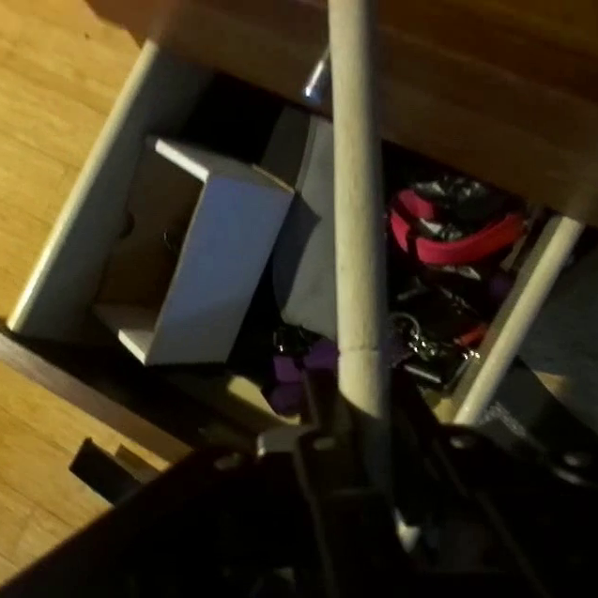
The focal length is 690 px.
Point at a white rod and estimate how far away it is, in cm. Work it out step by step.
Pixel: (355, 67)
Opposite edges: (335, 243), (383, 242)
Span in pixels = √((383 - 335)² + (243 - 242)²) = 48 px
Real span ≈ 1.0 cm
Depth = focal length · real span / span in pixels = 690 · 1.0 / 48 = 14.4 cm
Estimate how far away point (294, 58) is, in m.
0.349
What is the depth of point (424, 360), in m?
0.523
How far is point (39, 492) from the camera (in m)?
1.498
